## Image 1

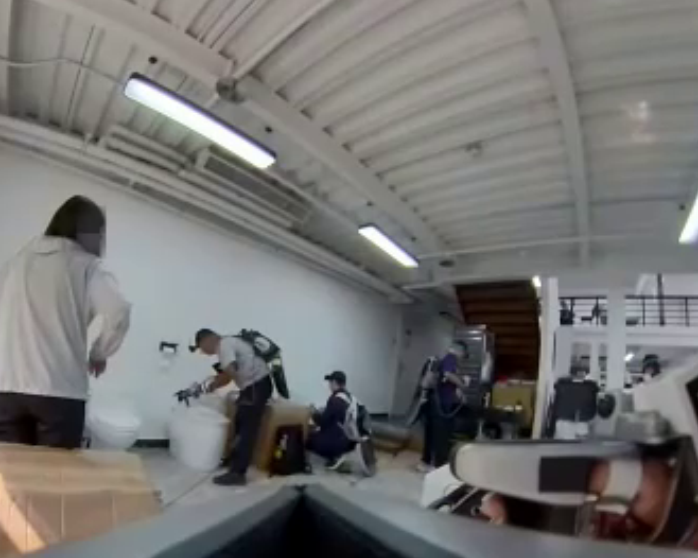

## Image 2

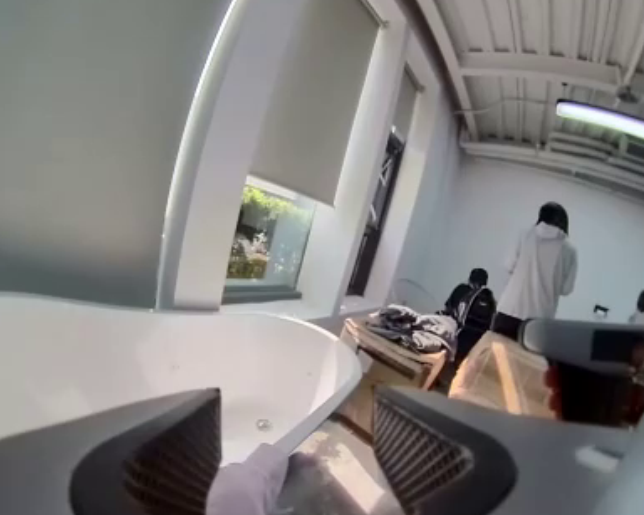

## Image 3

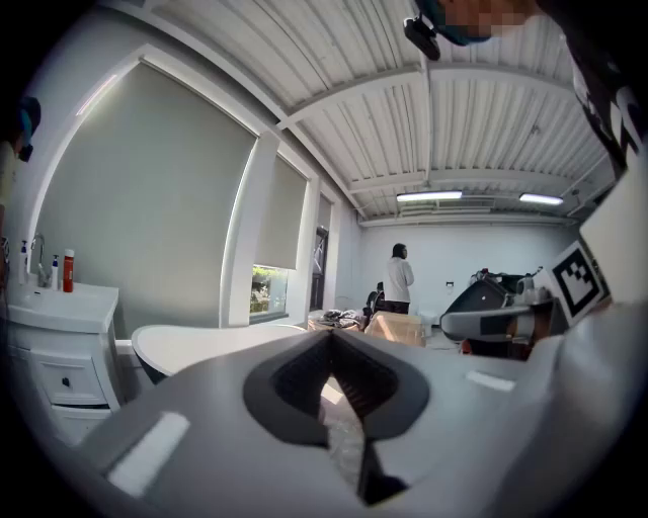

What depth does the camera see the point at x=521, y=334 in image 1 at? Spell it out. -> five hundred four centimetres
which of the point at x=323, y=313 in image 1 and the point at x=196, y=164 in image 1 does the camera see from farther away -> the point at x=323, y=313 in image 1
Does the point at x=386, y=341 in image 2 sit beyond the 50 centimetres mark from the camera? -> yes
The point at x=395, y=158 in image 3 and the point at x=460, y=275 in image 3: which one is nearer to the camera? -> the point at x=395, y=158 in image 3
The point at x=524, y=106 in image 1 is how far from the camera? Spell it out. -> two hundred three centimetres
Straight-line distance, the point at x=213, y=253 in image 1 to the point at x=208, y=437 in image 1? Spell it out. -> one hundred ninety-five centimetres
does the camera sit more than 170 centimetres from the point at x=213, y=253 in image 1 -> yes
